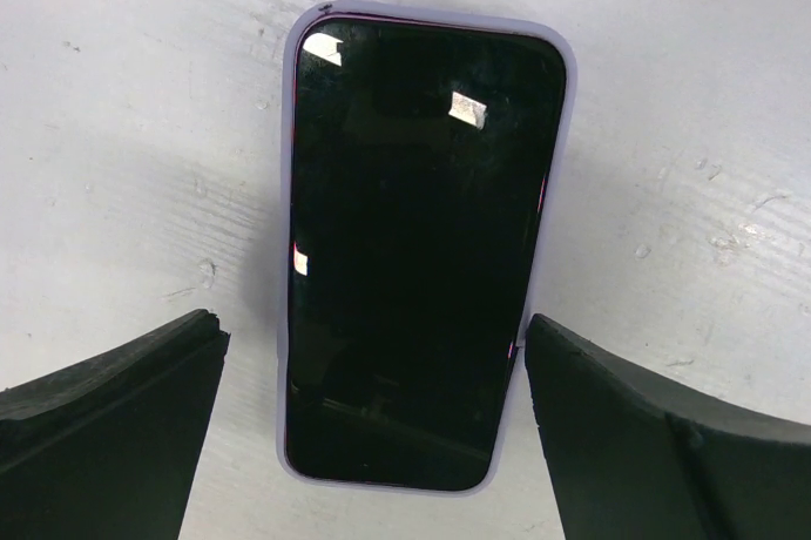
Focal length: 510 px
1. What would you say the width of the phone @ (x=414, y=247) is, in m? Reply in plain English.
Side to side, the width of the phone @ (x=414, y=247) is about 0.072 meters.
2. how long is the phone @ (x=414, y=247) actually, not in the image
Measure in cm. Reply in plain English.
A ruler laid along the phone @ (x=414, y=247) would read about 15.0 centimeters.
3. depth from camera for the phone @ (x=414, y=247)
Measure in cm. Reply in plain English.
The range from the camera to the phone @ (x=414, y=247) is 14.5 centimeters.
